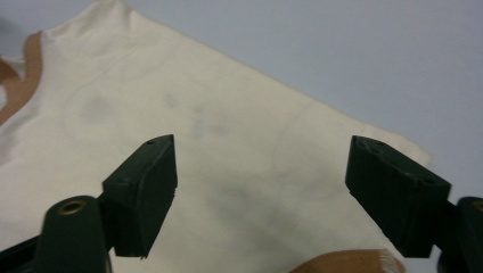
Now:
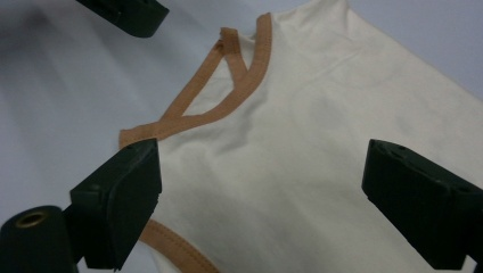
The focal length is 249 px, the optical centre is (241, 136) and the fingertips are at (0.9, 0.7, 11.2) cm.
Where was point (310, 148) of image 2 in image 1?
[76, 146]
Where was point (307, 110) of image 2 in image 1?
[78, 113]
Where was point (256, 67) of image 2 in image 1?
[27, 85]
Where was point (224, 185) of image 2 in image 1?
out of view
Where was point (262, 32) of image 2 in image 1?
[29, 51]
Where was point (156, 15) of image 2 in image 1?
out of view
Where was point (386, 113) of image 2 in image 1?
[156, 94]
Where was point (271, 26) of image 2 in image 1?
[40, 44]
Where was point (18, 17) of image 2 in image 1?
out of view
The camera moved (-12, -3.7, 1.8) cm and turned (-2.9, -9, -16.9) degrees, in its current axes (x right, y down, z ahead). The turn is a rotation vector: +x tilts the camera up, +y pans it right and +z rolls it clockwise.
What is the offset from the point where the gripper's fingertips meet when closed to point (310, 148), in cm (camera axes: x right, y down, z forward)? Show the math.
In image 1: (76, 146)
Lens distortion: small
Without the rotation = (76, 146) rotated by (2.9, 9, 16.9) degrees = (132, 94)
Disparity in x = 132 - 310 = -178 px
Pixels from centre = 132 - 241 = -109 px
Depth = (focal length · move right - pixels from centre · move ahead) / disparity = (249 · (-12) - (-109) · 1.8) / (-178) = (-2988 - (-196.2)) / (-178) = -2791.8 / (-178) = 15.7 cm
Right of the camera = (x - centre x) · depth / focal length = (310 - 241) · 15.7 / 249 = 4.4 cm
Down from the camera = (y - centre y) · depth / focal length = (148 - 136) · 15.7 / 249 = 0.8 cm
From the fingertips = (right, down, depth) - fingertips = (4.4, 0.8, 15.7) - (0.9, 0.7, 11.2) = (3.5, 0.1, 4.5) cm
Between the fingers? no
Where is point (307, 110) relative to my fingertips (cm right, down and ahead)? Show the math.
In image 1: (78, 113)
Lens distortion: small
Without the rotation = (78, 113) rotated by (2.9, 9, 16.9) degrees = (141, 65)
Disparity in x = 141 - 307 = -166 px
Pixels from centre = 141 - 241 = -100 px
Depth = (focal length · move right - pixels from centre · move ahead) / disparity = (249 · (-12) - (-100) · 1.8) / (-166) = (-2988 - (-180)) / (-166) = -2808 / (-166) = 16.9 cm
Right of the camera = (x - centre x) · depth / focal length = (307 - 241) · 16.9 / 249 = 4.5 cm
Down from the camera = (y - centre y) · depth / focal length = (110 - 136) · 16.9 / 249 = -1.8 cm
From the fingertips = (right, down, depth) - fingertips = (4.5, -1.8, 16.9) - (0.9, 0.7, 11.2) = (3.6, -2.5, 5.7) cm
Between the fingers? no
